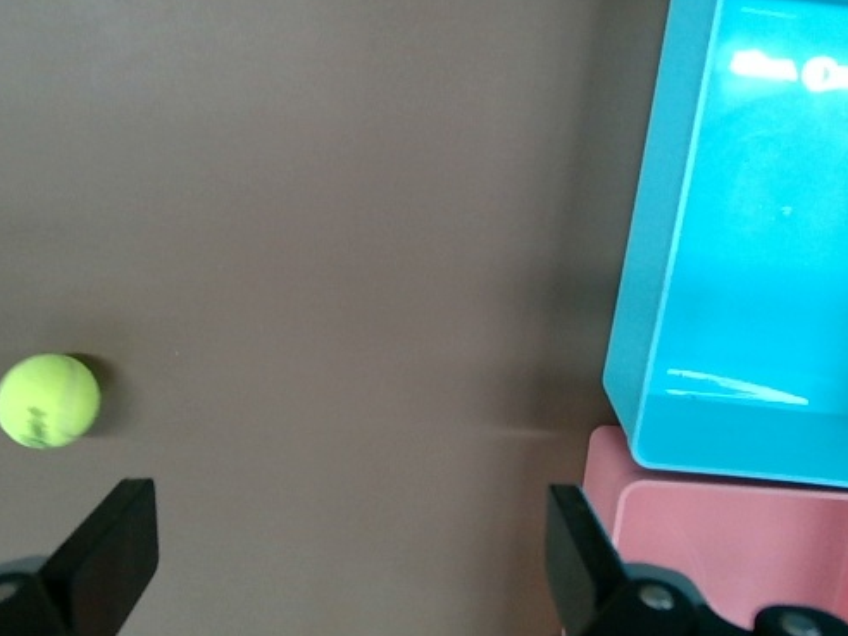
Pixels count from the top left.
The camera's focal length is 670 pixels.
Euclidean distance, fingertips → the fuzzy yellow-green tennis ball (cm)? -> 37
